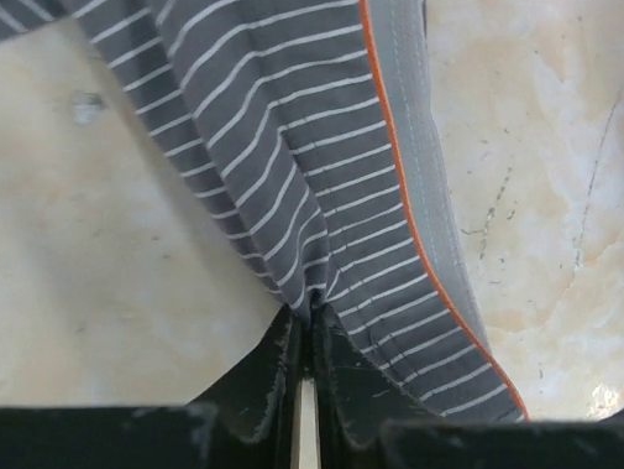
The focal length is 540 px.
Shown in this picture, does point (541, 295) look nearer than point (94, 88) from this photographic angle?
No

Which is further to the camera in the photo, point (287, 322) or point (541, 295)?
point (541, 295)

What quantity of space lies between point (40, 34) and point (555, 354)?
0.644 feet

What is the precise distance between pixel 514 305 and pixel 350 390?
11.9 centimetres

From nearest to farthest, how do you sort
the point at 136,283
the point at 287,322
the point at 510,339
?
the point at 287,322
the point at 136,283
the point at 510,339

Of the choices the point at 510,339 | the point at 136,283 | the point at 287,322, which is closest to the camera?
the point at 287,322

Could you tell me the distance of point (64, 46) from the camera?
0.139 meters

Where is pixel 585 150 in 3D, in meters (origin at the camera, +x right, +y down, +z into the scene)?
(0.096, -0.030, 0.189)

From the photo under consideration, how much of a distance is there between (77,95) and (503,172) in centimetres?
13.4

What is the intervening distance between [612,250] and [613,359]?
0.043m

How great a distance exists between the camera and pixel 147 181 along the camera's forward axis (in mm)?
149

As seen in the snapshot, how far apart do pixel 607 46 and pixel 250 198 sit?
0.454 ft

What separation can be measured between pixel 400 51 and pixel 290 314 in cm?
8.2

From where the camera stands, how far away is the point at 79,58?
5.54 inches

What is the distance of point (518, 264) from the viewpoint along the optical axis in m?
0.187

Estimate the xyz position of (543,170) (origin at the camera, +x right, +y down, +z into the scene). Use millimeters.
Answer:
(80, -22, 185)

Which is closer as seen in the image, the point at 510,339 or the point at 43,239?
the point at 43,239

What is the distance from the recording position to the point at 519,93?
0.585 feet

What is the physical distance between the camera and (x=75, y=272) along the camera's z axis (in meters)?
0.147

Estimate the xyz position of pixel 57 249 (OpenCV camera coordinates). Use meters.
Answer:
(-0.070, 0.004, 0.145)

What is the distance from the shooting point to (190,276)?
156 millimetres

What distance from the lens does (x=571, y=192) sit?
0.189 m

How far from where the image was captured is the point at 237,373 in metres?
0.097
